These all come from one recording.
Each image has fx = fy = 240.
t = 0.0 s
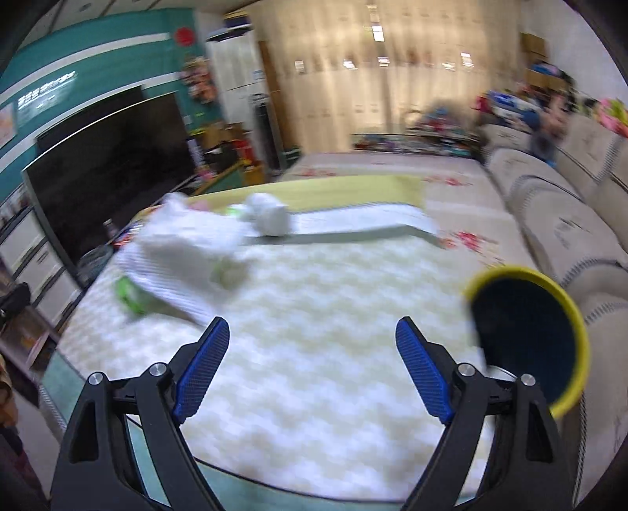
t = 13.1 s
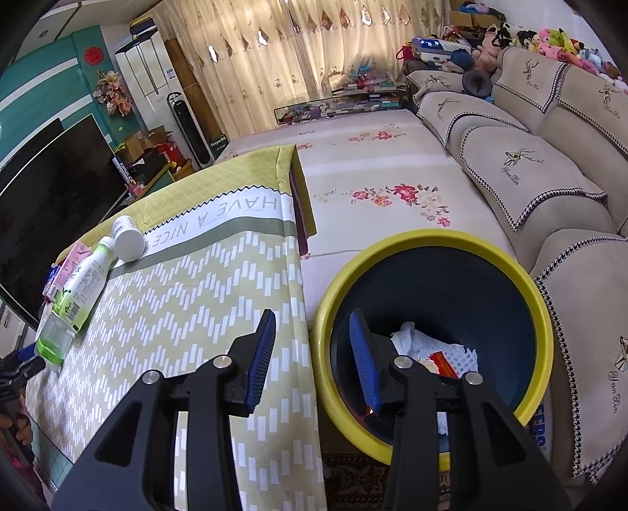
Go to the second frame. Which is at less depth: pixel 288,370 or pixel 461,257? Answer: Pixel 288,370 is nearer the lens.
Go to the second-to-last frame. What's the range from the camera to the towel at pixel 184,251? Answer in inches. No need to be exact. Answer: It's 9 in away.
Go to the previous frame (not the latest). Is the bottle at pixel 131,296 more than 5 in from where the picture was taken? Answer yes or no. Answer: yes
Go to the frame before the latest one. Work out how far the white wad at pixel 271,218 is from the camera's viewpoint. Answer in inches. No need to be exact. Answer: The depth is 13 in.
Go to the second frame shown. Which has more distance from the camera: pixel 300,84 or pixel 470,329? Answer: Pixel 300,84 lies farther out.
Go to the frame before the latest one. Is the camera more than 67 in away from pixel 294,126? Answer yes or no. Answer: yes
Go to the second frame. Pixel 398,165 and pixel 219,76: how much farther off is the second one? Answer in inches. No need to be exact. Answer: 30 in farther.
